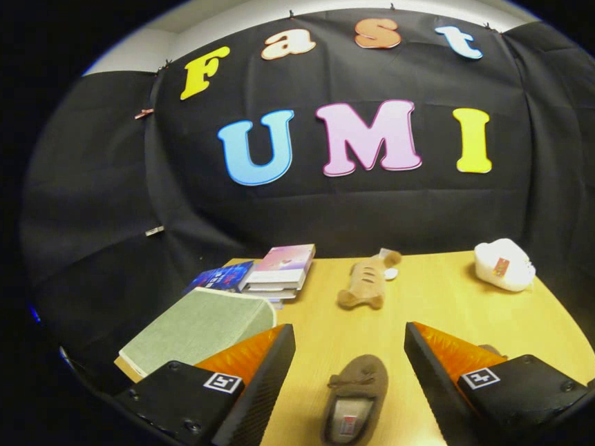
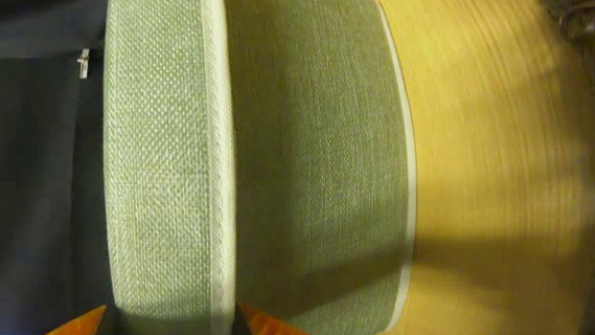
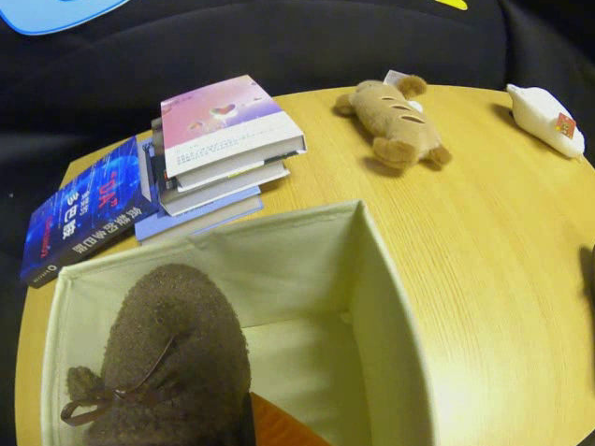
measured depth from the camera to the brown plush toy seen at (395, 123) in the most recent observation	0.397 m
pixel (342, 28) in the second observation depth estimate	0.193 m
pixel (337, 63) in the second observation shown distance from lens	0.186 m
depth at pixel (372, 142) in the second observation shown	0.198 m
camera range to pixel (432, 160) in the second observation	0.209 m
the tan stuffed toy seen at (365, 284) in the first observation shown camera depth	0.527 m
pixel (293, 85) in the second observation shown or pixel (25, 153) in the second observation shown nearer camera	Pixel (293, 85) in the second observation shown
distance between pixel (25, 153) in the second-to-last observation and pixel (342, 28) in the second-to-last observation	1.045 m
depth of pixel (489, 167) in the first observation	0.628 m
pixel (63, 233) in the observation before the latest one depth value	0.836 m
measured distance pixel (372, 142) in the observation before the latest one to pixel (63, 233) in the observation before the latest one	1.004 m
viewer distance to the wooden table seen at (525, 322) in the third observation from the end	0.245 m
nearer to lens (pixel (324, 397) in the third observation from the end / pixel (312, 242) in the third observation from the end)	Pixel (324, 397) in the third observation from the end
